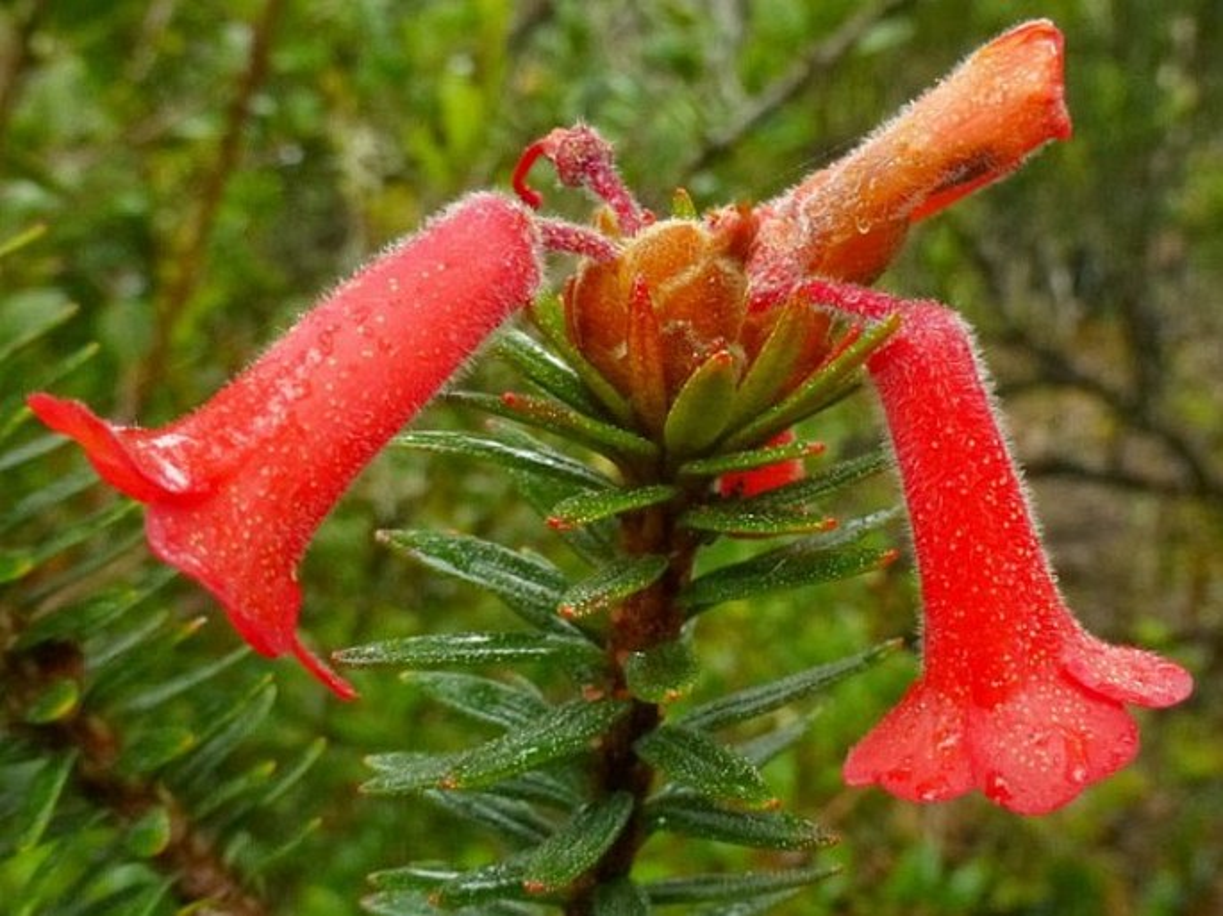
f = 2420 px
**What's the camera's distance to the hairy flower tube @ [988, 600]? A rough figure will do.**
0.11 meters

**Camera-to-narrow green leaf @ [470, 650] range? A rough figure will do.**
0.12 meters

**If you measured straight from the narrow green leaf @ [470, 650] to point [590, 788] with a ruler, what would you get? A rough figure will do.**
0.01 meters

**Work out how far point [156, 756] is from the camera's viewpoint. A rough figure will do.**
0.13 meters

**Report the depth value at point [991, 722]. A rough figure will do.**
0.11 meters

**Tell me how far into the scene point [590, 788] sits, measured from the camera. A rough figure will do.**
0.12 meters

